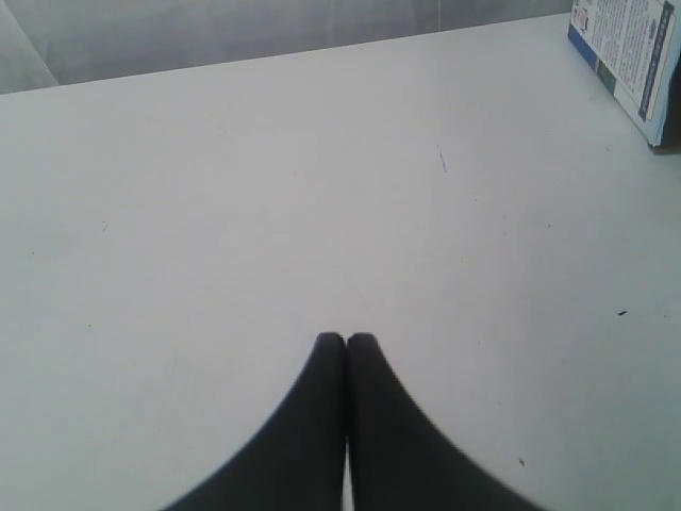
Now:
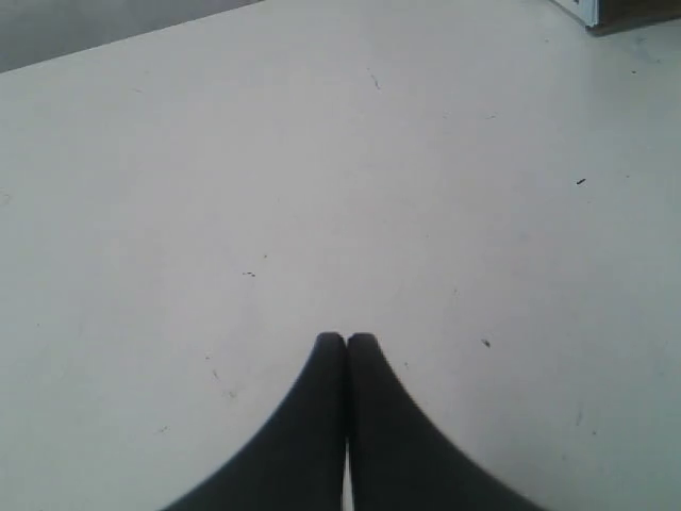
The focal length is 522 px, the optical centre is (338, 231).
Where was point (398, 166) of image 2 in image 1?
[458, 263]
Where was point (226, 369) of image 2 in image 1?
hidden
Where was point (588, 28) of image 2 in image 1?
[651, 146]
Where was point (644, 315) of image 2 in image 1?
[659, 463]
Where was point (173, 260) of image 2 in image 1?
[253, 323]
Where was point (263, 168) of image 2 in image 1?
[335, 240]
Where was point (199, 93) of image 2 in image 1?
[278, 143]
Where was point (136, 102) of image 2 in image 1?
[220, 142]
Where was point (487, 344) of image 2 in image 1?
[523, 463]
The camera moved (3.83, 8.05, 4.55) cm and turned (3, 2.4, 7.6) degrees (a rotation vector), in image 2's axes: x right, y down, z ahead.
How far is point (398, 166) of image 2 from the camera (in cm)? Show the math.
Same point in image 1: (458, 263)
Lens distortion: small
Corrected for the turn = (458, 263) rotated by (-3, -2.4, -7.6) degrees = (441, 275)
Disparity in y = 275 - 166 = 109 px
Pixels from centre = 275 - 231 = 44 px
Depth = (focal length * move down - pixels from centre * move ahead) / disparity = (522 * 8.05 - 44 * 4.55) / 109 = (4202.1 - 200.2) / 109 = 4001.9 / 109 = 36.7 cm
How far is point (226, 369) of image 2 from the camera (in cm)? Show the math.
Same point in image 1: hidden, so can't triangulate
Depth ~ 27.6 cm
